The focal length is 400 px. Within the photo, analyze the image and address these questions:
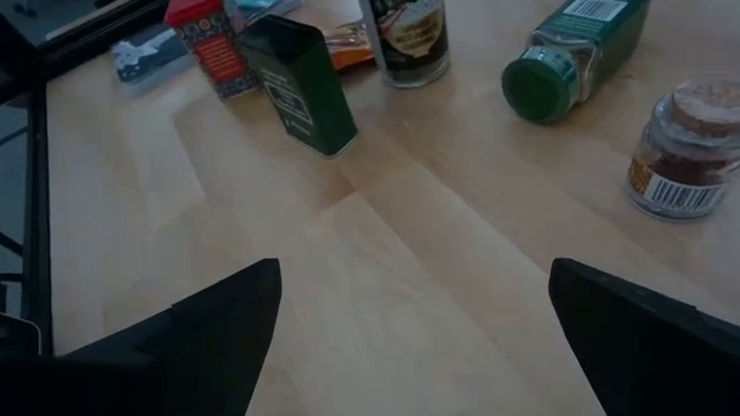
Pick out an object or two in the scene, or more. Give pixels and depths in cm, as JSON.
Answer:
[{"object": "box", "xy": [299, 83], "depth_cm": 23.4}]

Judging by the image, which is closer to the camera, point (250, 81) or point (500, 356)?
point (500, 356)

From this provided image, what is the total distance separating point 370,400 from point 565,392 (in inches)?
3.24

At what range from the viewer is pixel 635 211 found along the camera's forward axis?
0.200m

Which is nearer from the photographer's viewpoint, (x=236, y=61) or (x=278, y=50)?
(x=278, y=50)

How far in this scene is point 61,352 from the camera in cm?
23.6

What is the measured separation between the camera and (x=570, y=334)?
0.095 meters

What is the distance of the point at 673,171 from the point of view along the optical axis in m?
0.173

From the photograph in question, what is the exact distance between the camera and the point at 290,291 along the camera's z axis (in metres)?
0.222

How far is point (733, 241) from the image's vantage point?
0.585 feet

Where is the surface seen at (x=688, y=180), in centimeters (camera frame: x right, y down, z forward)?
(14.1, -1.2, 17.2)

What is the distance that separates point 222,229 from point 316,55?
12.8cm

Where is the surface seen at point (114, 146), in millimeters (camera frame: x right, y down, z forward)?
(-235, -57, 366)

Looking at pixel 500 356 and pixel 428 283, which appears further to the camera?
pixel 428 283

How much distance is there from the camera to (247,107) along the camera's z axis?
34.9 cm

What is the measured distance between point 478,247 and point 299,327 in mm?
103

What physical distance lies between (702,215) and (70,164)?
0.474 meters

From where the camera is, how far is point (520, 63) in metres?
0.232
